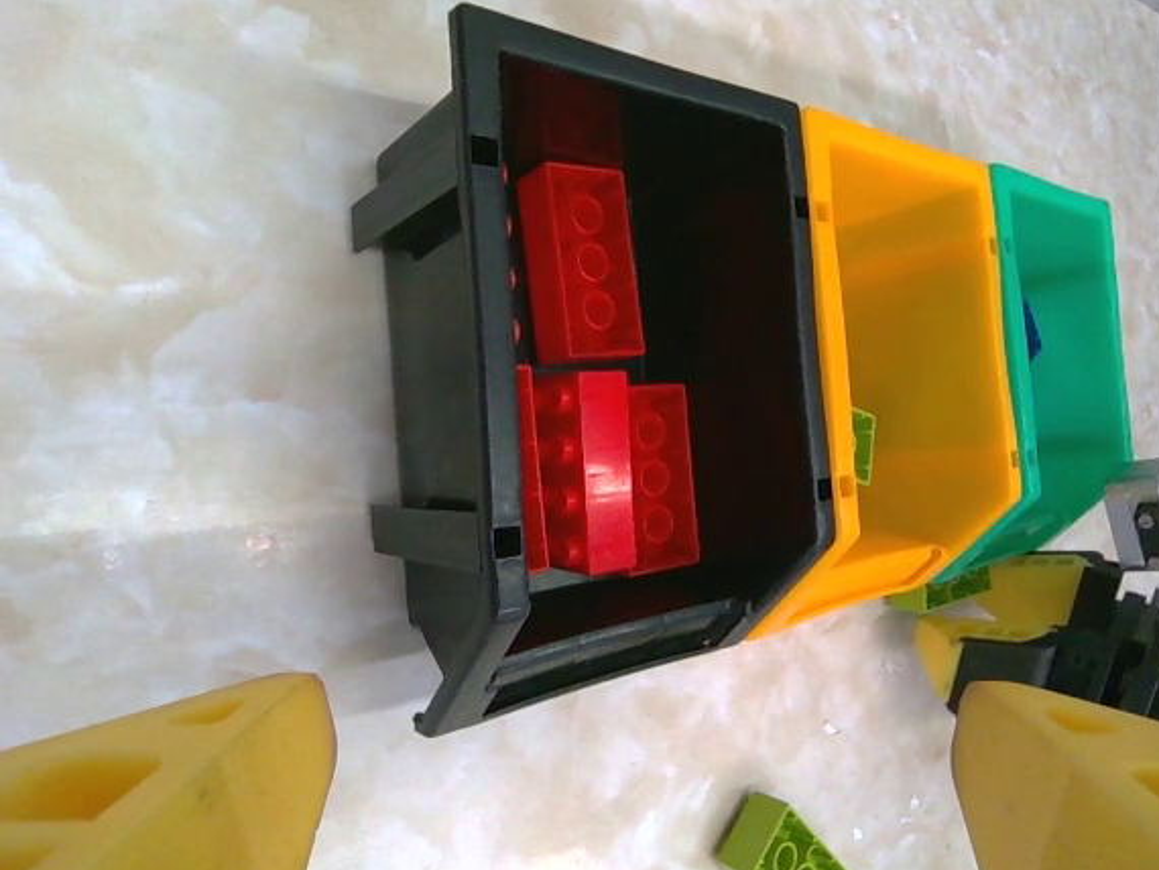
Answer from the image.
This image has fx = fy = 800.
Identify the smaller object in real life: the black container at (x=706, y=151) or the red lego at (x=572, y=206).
The red lego.
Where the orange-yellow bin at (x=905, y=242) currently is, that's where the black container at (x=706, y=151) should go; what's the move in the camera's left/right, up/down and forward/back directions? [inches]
3.7 in to the right / 0.3 in down / 3.7 in forward.
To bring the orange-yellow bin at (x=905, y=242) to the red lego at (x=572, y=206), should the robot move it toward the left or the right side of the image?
Left.
